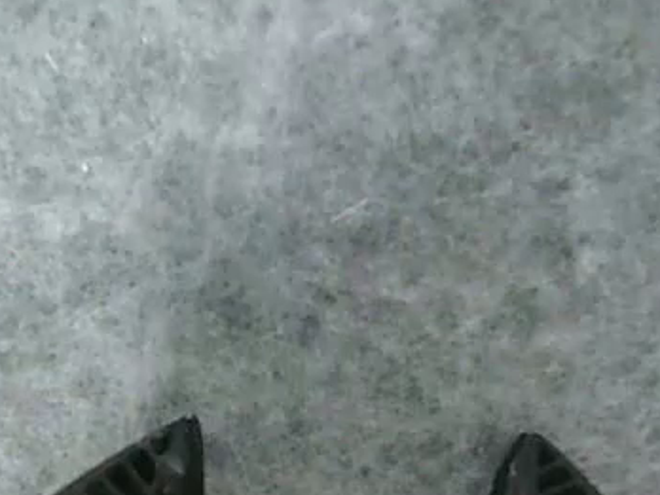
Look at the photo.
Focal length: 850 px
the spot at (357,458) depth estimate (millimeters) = 122
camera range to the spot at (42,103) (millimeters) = 120
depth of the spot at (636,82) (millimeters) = 121
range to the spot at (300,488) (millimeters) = 122
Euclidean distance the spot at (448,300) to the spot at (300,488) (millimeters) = 35
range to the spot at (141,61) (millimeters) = 120
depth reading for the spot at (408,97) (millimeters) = 120
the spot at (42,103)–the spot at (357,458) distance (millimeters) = 67
